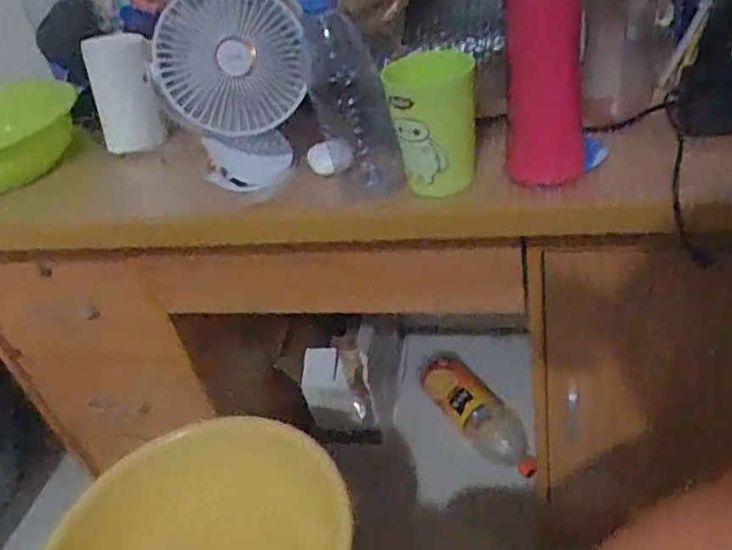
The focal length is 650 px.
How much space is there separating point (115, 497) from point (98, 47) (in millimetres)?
579

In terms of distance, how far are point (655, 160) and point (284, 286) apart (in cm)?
45.4

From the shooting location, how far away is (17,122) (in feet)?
2.710

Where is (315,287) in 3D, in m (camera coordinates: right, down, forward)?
(-0.059, 0.014, 0.765)

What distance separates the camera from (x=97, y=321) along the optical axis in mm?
940

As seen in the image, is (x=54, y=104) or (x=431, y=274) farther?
(x=54, y=104)

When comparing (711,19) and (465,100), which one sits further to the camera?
(711,19)

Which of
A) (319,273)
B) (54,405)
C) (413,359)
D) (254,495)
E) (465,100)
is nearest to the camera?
(465,100)

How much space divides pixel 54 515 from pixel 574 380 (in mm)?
910

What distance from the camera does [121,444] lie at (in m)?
1.072

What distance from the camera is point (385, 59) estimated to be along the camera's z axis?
27.37 inches

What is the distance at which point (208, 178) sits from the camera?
0.716 metres

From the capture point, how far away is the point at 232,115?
0.630 m

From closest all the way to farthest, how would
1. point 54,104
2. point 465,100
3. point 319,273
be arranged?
1. point 465,100
2. point 319,273
3. point 54,104

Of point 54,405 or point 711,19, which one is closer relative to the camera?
point 711,19

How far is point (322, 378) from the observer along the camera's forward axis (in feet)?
3.958

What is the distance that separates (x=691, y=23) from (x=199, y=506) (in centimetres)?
91.0

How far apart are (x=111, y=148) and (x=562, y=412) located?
680mm

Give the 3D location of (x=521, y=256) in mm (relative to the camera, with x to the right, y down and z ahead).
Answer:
(161, -19, 665)

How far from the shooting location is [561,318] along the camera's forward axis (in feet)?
2.430

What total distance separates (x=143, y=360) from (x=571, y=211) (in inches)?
26.52

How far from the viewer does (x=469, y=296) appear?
74.4 centimetres

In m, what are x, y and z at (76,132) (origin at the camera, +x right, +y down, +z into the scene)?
(-0.369, -0.182, 0.835)
